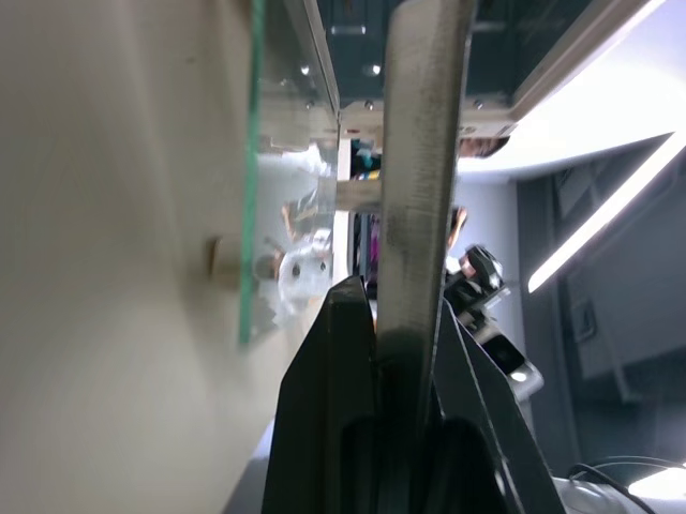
Estimate the camera's range to the point at 496,89.
A. 639 mm
B. 339 mm

B

depth from camera for the point at 160,271
A. 133 mm
B. 194 mm
C. 412 mm
D. 283 mm

A

For the log: distance between the point at 496,89 and the point at 172,323?
A. 313 mm
B. 723 mm
C. 475 mm

A

How far from the point at 144,130 is the point at 164,103? I need it in millimeters.

14 mm

Checking: how far is the point at 553,60 from my camera right now?
A. 285 mm
B. 148 mm

A

At what distance from the camera does the point at 164,103 appear?
A. 257 mm
B. 65 mm
C. 510 mm
D. 129 mm

D

